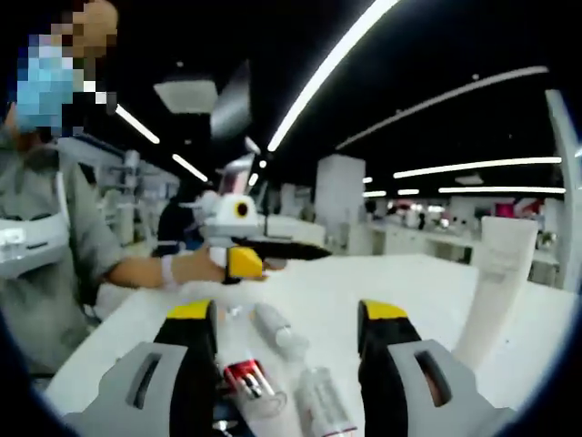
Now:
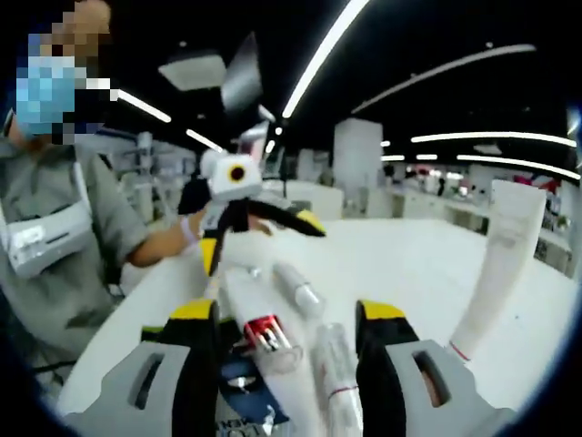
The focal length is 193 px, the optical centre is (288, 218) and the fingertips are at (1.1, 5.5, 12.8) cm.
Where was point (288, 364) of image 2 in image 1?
[272, 409]
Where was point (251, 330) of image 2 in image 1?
[231, 374]
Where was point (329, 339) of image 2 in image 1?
[315, 383]
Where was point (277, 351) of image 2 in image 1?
[261, 398]
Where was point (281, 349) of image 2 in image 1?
[264, 395]
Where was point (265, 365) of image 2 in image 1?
[249, 411]
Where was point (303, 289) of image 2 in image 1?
[284, 331]
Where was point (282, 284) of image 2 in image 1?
[262, 327]
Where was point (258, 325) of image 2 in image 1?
[239, 369]
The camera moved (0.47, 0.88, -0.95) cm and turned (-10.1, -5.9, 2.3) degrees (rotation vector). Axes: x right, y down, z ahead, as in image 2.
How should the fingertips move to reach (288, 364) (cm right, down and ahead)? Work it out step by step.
Match in image 1: (272, 409)
Lens distortion: too large to triangulate
Estimated depth ≈ 13.4 cm
Right of the camera ≈ 0.0 cm
Down from the camera ≈ 12.8 cm
From the fingertips = (right, down, depth) - fingertips = (0.0, 12.8, 13.4) - (1.1, 5.5, 12.8) = (-1.1, 7.3, 0.6) cm
Between the fingers? no
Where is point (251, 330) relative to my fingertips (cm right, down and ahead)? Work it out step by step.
Match in image 1: (231, 374)
Lens distortion: too large to triangulate
Estimated depth ≈ 14.8 cm
Right of the camera ≈ -3.3 cm
Down from the camera ≈ 9.8 cm
From the fingertips = (right, down, depth) - fingertips = (-3.3, 9.8, 14.8) - (1.1, 5.5, 12.8) = (-4.4, 4.3, 2.0) cm
Between the fingers? no
